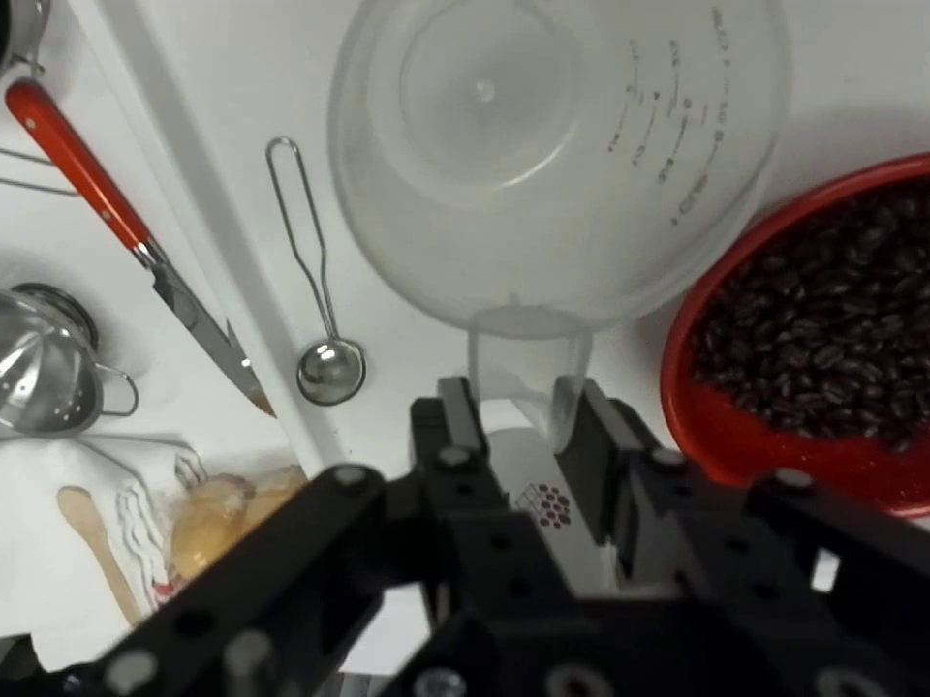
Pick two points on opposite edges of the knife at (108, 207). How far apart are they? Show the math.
True size ~ 20.4 cm
Endpoints: (14, 83), (263, 411)
Size in pixels = sqrt((263 - 14)**2 + (411 - 83)**2) = 412 px
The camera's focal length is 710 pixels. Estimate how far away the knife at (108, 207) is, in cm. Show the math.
Distance from the camera = focal length * true size / size in pixels = 710 * 20.4 / 412 = 35.2 cm
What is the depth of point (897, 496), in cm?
30.3
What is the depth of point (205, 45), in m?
0.299
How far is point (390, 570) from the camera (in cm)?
12.1
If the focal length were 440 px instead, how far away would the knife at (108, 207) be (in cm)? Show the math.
Distance from the camera = focal length * true size / size in pixels = 440 * 20.4 / 412 = 21.8 cm
